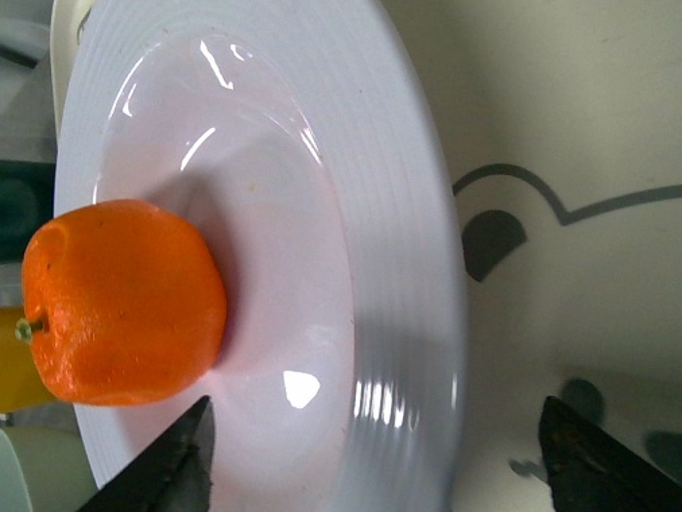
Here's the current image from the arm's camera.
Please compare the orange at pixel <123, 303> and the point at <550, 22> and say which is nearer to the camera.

the point at <550, 22>

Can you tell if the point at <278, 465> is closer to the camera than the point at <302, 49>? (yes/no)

no

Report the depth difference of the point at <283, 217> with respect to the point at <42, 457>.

-9.9 centimeters

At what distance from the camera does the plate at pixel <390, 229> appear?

10.2 centimeters

